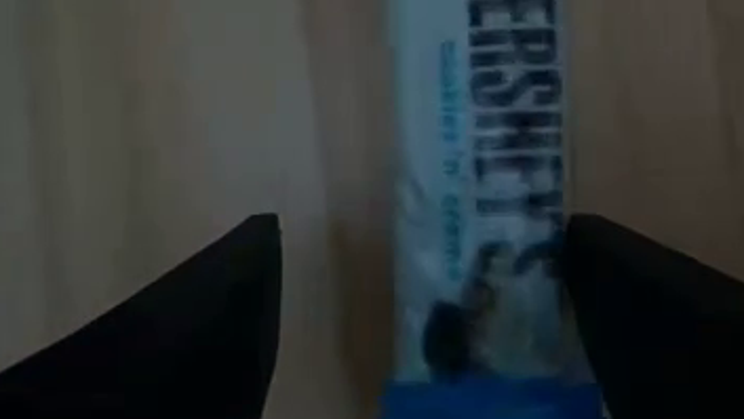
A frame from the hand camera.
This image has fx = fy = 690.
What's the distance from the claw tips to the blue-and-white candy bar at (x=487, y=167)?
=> Approximately 15 mm.
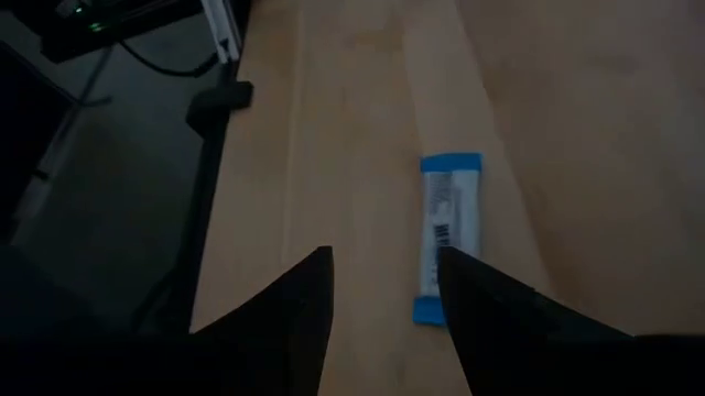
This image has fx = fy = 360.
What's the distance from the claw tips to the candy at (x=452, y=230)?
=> Approximately 76 mm.
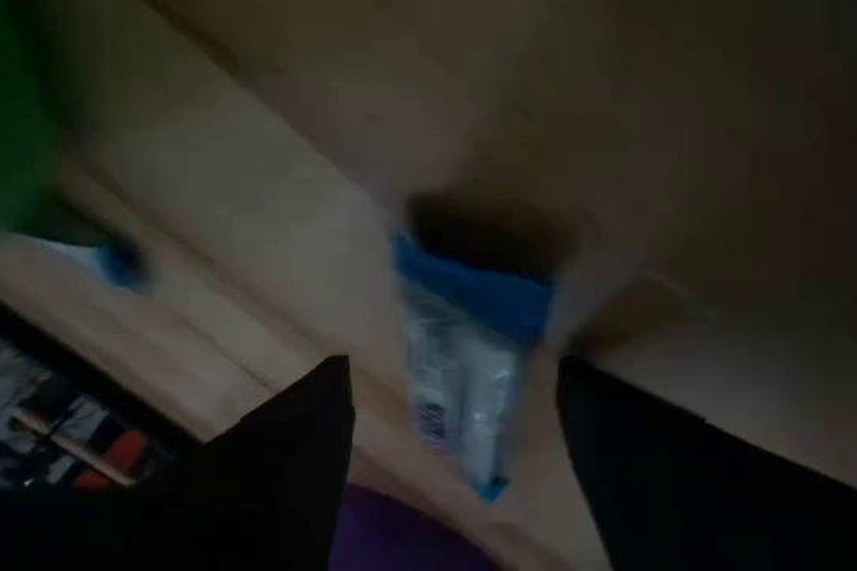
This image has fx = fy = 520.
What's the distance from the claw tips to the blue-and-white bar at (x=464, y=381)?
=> Approximately 8 mm.
